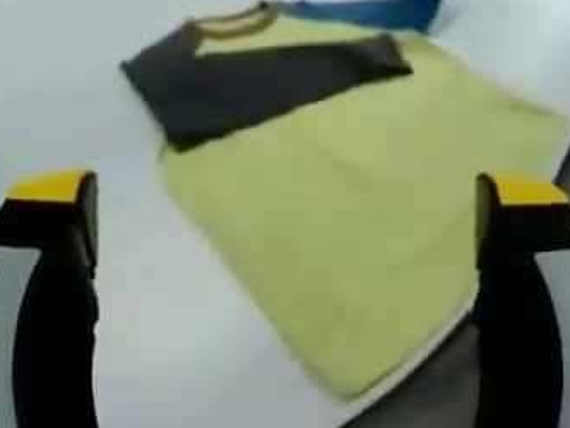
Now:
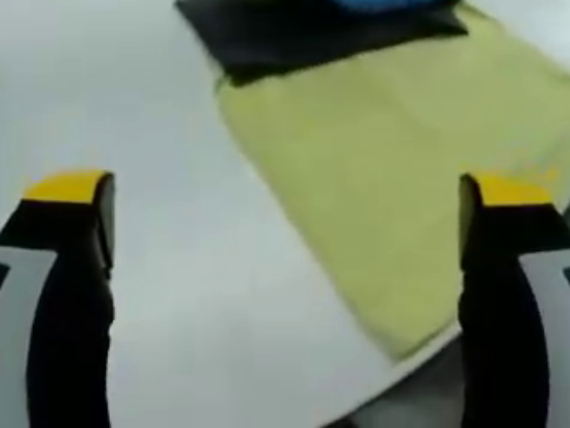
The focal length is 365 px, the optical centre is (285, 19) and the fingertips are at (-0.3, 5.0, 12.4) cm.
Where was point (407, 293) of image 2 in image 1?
[358, 338]
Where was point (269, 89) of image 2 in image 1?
[213, 152]
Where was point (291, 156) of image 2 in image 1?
[237, 218]
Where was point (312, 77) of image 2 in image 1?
[256, 135]
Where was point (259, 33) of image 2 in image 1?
[203, 93]
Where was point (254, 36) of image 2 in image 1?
[198, 97]
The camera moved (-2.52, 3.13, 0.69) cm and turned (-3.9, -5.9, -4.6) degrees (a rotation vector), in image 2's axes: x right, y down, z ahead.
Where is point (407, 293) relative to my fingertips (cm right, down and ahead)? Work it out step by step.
In image 1: (358, 338)
Lens distortion: too large to triangulate
Depth by eye ≈ 15.6 cm
Right of the camera ≈ 7.0 cm
Down from the camera ≈ 15.7 cm
Offset = (right, down, depth) - fingertips = (7.0, 15.7, 15.6) - (-0.3, 5.0, 12.4) = (7.3, 10.7, 3.2) cm
If I closed now, would that point be between the fingertips? no
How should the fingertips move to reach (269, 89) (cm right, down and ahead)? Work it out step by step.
In image 1: (213, 152)
Lens distortion: too large to triangulate
Depth by eye ≈ 29.8 cm
Right of the camera = (x - centre x) * depth / focal length = (269 - 285) * 29.8 / 365 = -1.3 cm
Down from the camera = (y - centre y) * depth / focal length = (89 - 19) * 29.8 / 365 = 5.7 cm
Offset = (right, down, depth) - fingertips = (-1.3, 5.7, 29.8) - (-0.3, 5.0, 12.4) = (-1.0, 0.7, 17.4) cm
If I closed now, would that point be between the fingertips? no
